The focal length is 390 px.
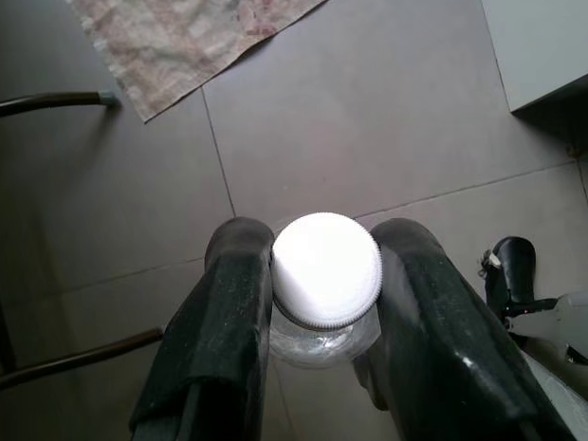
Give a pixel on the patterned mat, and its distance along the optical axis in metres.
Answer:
(179,29), 0.651 metres

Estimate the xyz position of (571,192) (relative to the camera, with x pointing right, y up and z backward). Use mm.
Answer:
(459, 45, -621)

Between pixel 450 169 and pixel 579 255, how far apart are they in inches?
10.17

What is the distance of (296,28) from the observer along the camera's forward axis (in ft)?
2.095

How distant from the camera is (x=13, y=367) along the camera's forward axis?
66.2cm

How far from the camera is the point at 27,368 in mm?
594

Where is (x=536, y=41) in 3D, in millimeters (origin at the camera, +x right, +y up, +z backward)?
(333, 246, -516)

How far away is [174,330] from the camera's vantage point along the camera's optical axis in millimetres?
61

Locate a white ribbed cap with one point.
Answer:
[327,270]

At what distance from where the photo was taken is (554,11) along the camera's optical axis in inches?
18.43

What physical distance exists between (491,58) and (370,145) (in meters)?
0.243

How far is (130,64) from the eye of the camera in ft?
2.169

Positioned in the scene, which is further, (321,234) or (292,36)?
(292,36)

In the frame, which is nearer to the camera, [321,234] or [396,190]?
[321,234]

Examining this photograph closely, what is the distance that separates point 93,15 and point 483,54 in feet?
2.193

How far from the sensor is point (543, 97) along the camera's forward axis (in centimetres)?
53.9

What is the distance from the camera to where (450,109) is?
62.7 cm

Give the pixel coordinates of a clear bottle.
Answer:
[321, 337]

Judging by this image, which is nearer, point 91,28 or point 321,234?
point 321,234

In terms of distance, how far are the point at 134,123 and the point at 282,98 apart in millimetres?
264
